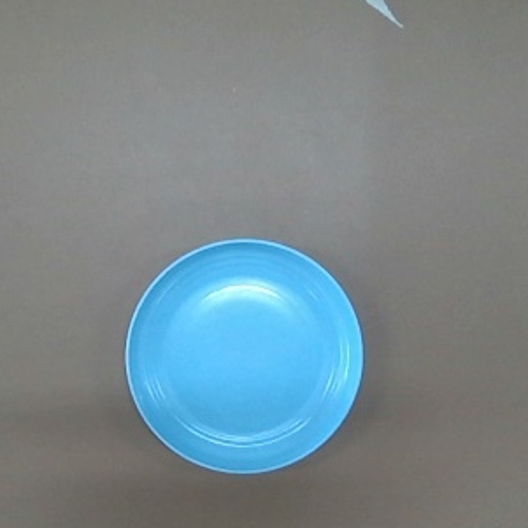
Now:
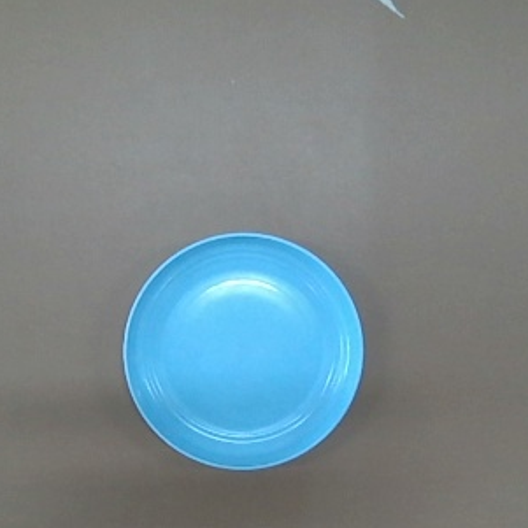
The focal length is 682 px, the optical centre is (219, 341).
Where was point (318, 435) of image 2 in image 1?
[318, 439]
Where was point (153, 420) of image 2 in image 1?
[155, 423]
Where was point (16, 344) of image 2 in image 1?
[19, 348]
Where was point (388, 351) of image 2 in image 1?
[388, 356]
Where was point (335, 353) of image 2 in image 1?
[335, 358]
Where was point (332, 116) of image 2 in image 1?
[332, 124]
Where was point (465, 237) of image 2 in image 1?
[464, 244]
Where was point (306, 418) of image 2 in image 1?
[306, 422]
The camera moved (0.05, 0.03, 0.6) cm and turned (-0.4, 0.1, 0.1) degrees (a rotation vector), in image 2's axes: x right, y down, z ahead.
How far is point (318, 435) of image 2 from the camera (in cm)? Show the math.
Same point in image 1: (318, 439)
Lens distortion: small
Corrected for the turn = (318, 439) rotated by (0.4, -0.1, -0.1) degrees = (317, 434)
Shift in x = 317 - 318 = -1 px, too small to triangulate
Depth by eye: about 56.7 cm
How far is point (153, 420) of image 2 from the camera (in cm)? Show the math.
Same point in image 1: (155, 423)
Lens distortion: small
Corrected for the turn = (155, 423) rotated by (0.4, -0.1, -0.1) degrees = (154, 418)
Shift in y = 418 - 420 = -2 px, too small to triangulate
Depth by eye: about 56.6 cm
